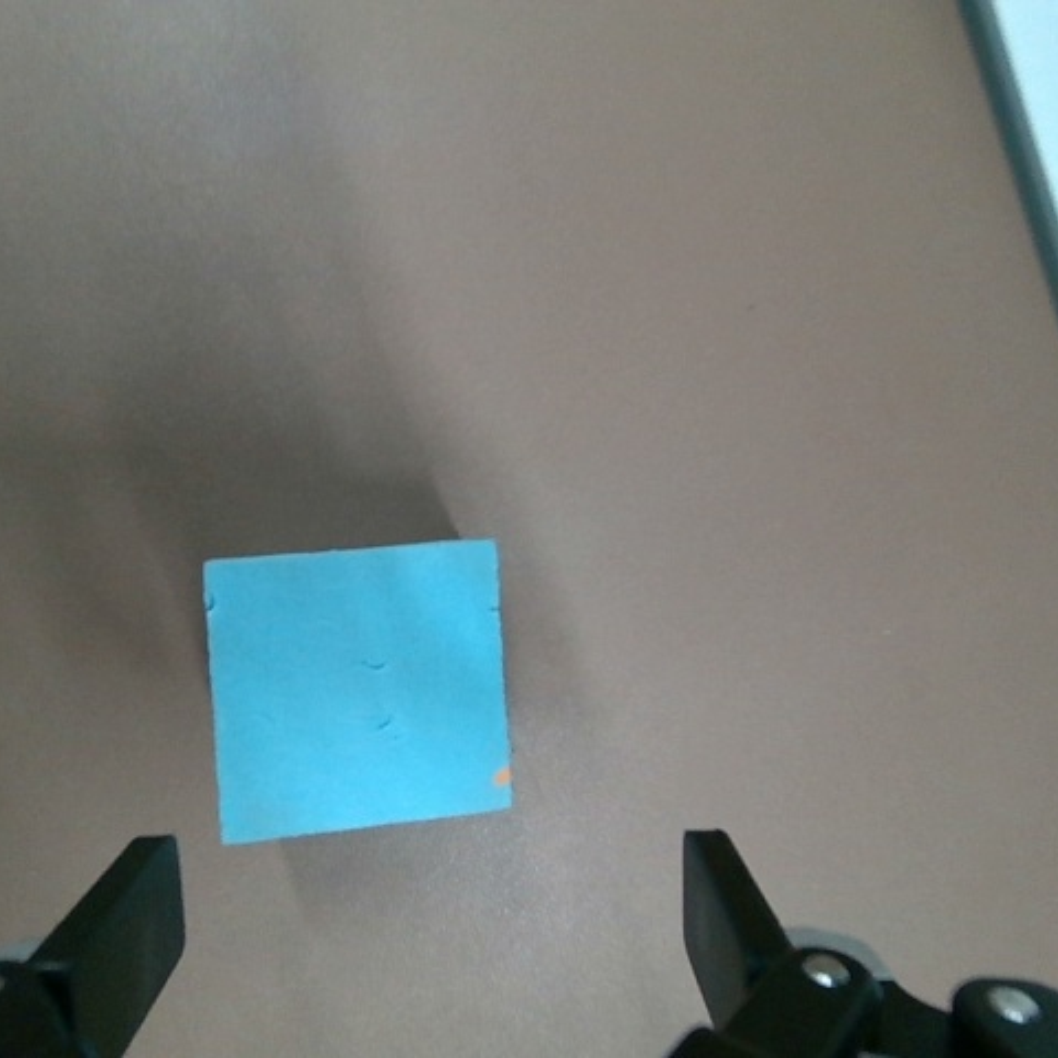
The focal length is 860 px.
### How wide is the light blue block at x=355, y=660, for grasping purposes in centimeters?
About 5.9 centimeters.

